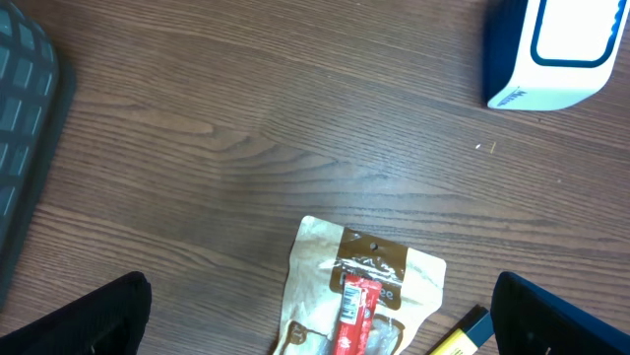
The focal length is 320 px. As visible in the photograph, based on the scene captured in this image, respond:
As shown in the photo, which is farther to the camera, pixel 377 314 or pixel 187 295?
pixel 187 295

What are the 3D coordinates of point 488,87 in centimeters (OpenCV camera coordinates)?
(17.8, -9.5, 33.0)

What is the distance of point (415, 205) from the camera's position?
1.087ft

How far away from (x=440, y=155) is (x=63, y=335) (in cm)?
33.0

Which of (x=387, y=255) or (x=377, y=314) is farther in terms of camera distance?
(x=387, y=255)

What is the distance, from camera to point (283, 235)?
326 mm

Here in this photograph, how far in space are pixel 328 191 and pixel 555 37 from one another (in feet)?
0.792

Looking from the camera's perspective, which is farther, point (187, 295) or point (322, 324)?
point (187, 295)

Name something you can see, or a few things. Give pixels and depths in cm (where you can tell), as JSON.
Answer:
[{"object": "yellow highlighter", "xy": [458, 338], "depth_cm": 31.3}, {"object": "grey mesh basket", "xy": [20, 118]}, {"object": "red stick", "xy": [359, 297], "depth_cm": 29.1}]

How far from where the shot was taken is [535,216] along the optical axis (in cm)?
33.4

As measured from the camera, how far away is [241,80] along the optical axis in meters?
0.331

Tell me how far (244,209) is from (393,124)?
6.96 inches

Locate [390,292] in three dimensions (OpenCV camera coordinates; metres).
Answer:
(0.069, 0.108, 0.304)

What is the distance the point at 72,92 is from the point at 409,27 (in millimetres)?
358

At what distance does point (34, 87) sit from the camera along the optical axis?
0.270 m

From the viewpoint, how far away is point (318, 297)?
0.300m

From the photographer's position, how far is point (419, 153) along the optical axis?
33.4 cm

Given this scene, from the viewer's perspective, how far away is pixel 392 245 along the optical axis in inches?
12.86
